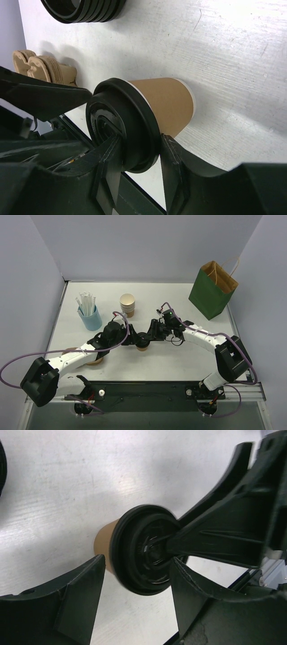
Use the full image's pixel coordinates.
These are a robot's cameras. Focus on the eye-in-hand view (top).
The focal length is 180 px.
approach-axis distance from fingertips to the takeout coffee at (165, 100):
0.021 meters
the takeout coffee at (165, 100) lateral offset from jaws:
right 0.023 meters
